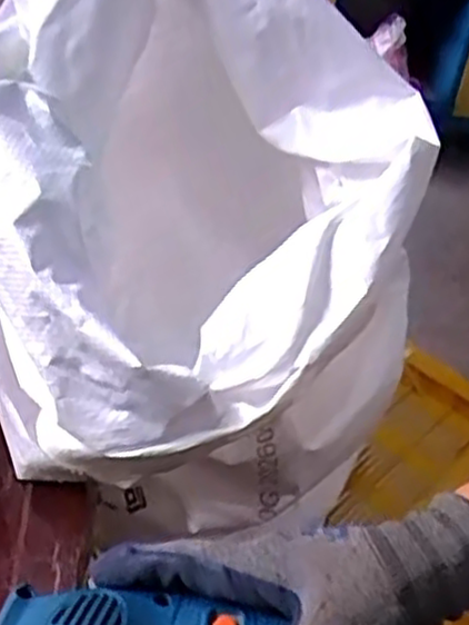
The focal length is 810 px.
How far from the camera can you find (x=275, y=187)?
2.384ft

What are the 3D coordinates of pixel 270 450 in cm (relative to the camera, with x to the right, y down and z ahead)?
(2.4, 9.1, 53.3)

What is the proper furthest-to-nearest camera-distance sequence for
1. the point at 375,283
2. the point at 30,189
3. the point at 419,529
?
1. the point at 375,283
2. the point at 30,189
3. the point at 419,529

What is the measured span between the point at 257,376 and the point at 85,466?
11.7 centimetres

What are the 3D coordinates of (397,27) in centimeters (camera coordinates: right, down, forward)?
(41.1, -72.0, 211.8)

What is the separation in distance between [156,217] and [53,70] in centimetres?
15.3

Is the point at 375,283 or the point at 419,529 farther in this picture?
the point at 375,283

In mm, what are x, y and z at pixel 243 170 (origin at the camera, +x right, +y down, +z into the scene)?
(8, -120, 699)

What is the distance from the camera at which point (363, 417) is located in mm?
584

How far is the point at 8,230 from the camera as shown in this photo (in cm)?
42.3

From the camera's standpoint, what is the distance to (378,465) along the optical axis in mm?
711

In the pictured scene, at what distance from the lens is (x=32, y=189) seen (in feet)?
1.410

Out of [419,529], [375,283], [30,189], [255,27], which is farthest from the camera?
[255,27]

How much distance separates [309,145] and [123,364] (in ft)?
0.811

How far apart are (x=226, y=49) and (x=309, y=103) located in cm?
6.9

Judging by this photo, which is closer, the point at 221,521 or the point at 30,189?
the point at 30,189

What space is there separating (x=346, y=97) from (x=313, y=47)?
0.040 meters

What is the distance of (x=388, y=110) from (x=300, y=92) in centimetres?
6.2

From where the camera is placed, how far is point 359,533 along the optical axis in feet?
1.271

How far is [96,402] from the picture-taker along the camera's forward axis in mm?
432

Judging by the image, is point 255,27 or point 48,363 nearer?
point 48,363

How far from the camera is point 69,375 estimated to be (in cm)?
42.9

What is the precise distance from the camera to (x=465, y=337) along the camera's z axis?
189.9 cm
